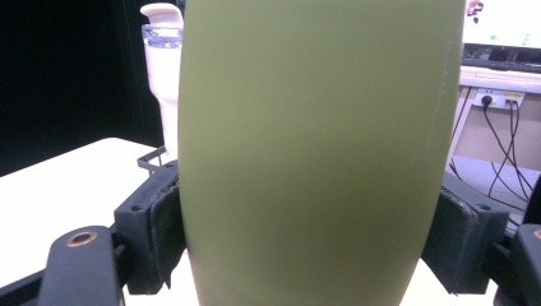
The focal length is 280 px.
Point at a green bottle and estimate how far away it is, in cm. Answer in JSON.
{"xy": [319, 147], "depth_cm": 5.3}
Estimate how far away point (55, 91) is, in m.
1.15
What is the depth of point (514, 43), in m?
1.42
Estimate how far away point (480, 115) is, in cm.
129.8
